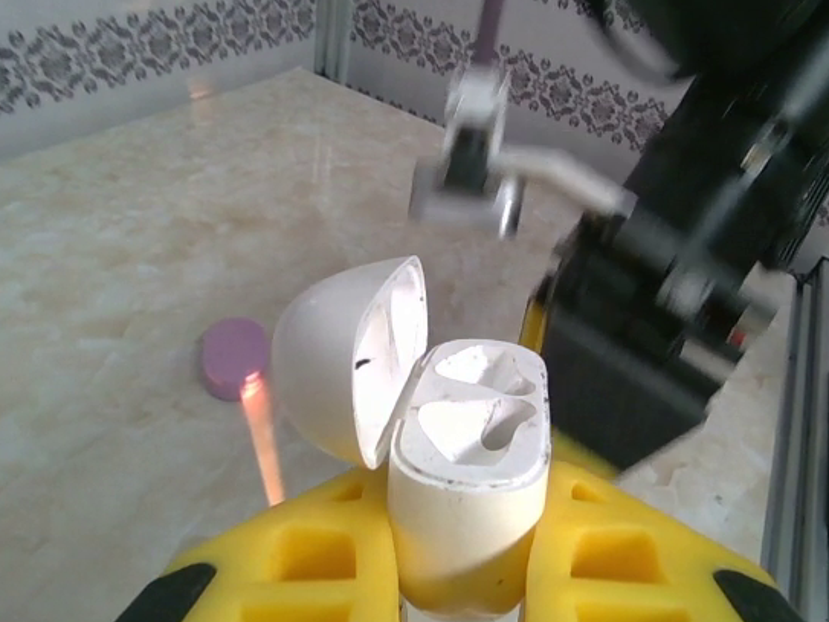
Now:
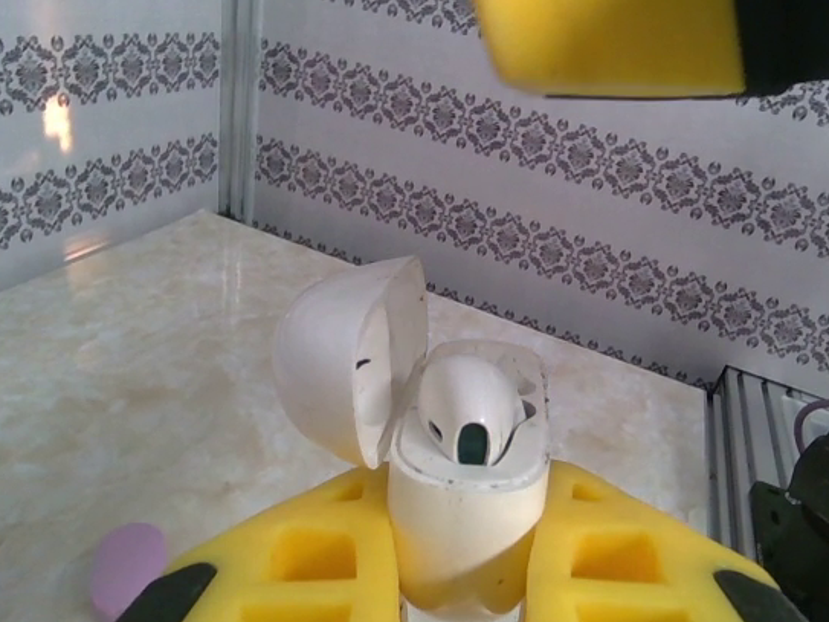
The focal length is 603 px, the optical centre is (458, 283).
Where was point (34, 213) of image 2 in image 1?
[147, 52]
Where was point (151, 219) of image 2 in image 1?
[252, 71]
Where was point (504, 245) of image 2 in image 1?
[598, 116]
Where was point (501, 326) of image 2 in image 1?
hidden
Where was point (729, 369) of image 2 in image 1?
[825, 260]
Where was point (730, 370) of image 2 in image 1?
[826, 262]
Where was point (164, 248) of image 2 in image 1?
[263, 99]
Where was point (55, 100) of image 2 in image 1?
out of view
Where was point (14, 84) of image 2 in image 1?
out of view
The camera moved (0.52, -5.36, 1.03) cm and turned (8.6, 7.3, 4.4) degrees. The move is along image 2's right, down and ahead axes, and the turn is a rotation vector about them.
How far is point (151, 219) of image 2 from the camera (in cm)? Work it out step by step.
Same point in image 1: (252, 71)
Lens distortion: small
Corrected for the turn = (252, 71) rotated by (-8.6, -7.3, -4.4) degrees = (159, 179)
Disparity in y = 179 - 219 = -40 px
Pixels from centre = 179 - 283 = -104 px
Depth = (focal length * move down - pixels from centre * move ahead) / disparity = (603 * (-5.36) - (-104) * 1.03) / (-40) = (-3232.08 - (-107.12)) / (-40) = -3124.96 / (-40) = 78.1 cm
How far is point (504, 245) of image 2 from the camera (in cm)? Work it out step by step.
Same point in image 1: (598, 116)
Lens distortion: small
Corrected for the turn = (598, 116) rotated by (-8.6, -7.3, -4.4) degrees = (507, 206)
Disparity in y = 206 - 245 = -39 px
Pixels from centre = 206 - 283 = -77 px
Depth = (focal length * move down - pixels from centre * move ahead) / disparity = (603 * (-5.36) - (-77) * 1.03) / (-39) = (-3232.08 - (-79.31)) / (-39) = -3152.77 / (-39) = 80.8 cm
